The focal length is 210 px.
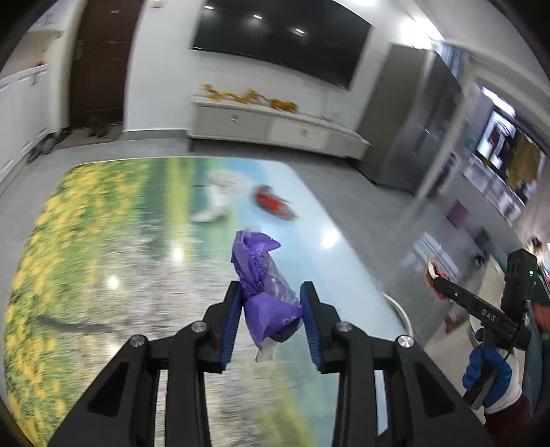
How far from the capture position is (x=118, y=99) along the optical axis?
1.48 m

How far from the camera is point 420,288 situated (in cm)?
107.4

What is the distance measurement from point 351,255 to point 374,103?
7.735 feet

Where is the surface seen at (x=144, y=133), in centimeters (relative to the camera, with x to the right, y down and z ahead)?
(-111.8, -86.3, 146.4)

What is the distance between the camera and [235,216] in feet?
1.14

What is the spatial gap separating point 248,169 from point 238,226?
0.20m

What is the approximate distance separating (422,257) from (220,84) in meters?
2.16

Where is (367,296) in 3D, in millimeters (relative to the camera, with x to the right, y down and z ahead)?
(149, 100, 295)

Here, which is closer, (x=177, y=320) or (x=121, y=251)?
(x=177, y=320)

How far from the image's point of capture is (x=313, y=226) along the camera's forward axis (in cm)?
38.6

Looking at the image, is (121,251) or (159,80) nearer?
(121,251)

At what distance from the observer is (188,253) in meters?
0.27

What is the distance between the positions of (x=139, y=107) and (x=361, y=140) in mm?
2196

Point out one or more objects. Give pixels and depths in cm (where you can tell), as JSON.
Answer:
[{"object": "white low cabinet", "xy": [275, 127], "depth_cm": 161.0}, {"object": "crumpled purple wrapper", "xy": [265, 292], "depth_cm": 10.7}, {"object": "wall screen", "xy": [281, 38]}, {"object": "red wrapper", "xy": [273, 203], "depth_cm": 36.7}, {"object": "table", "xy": [103, 275], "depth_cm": 19.9}]

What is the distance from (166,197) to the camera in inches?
13.14

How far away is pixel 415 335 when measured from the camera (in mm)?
800

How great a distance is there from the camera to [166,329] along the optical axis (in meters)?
0.19
